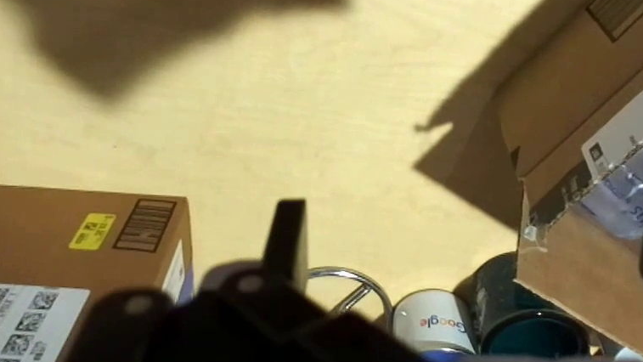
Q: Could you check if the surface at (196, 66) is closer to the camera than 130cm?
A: yes
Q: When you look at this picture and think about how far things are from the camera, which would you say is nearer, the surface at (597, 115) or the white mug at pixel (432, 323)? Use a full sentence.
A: Of the surface at (597, 115) and the white mug at pixel (432, 323), the camera is closer to the surface at (597, 115).
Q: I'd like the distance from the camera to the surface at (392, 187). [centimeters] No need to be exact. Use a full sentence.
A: The distance from the camera to the surface at (392, 187) is 61cm.
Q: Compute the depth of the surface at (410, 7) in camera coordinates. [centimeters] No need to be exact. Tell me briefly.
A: Measured from the camera, the surface at (410, 7) is 51cm away.
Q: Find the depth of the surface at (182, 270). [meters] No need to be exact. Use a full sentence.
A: From the viewpoint of this photo, the surface at (182, 270) is 0.64m away.
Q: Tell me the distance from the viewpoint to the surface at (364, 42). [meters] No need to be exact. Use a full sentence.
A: The distance from the camera to the surface at (364, 42) is 0.53m.
